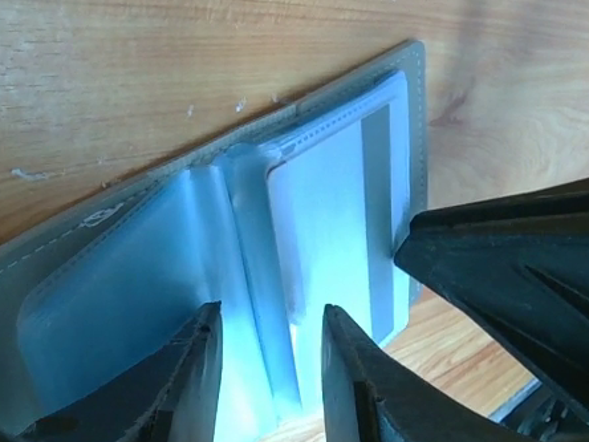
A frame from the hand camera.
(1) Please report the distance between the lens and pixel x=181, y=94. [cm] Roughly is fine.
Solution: Approximately 13 centimeters
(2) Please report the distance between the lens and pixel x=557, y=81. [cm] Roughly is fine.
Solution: Approximately 27 centimeters
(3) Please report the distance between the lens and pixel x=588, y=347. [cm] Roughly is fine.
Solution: Approximately 17 centimeters
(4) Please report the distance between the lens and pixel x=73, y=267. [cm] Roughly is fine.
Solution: Approximately 12 centimeters
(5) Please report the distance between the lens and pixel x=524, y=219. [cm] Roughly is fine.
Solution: Approximately 17 centimeters
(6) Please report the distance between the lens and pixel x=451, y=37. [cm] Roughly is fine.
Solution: Approximately 20 centimeters
